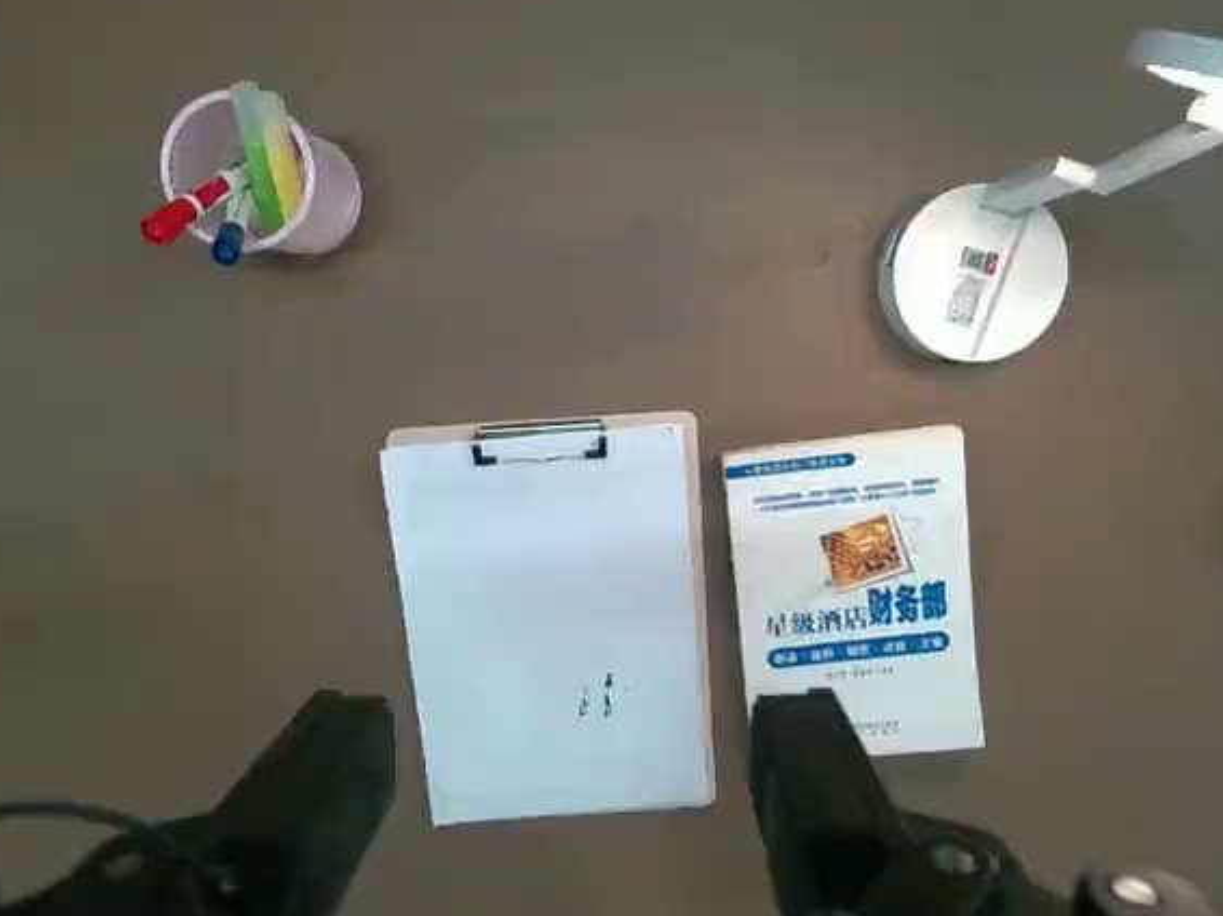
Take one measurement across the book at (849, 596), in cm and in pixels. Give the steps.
Actual size ≈ 16.7 cm
Edges: (741, 605), (971, 586)
Size in pixels = √((971 - 741)² + (605 - 586)²) = 231 px
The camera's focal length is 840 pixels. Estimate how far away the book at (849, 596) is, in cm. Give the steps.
Distance = focal length · actual size / size in pixels = 840 · 16.7 / 231 = 60.7 cm
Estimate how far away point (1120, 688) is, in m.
0.632
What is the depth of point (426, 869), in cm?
66.1
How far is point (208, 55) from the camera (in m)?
0.562
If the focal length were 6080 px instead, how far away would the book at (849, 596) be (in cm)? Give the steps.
Distance = focal length · actual size / size in pixels = 6080 · 16.7 / 231 = 439.5 cm
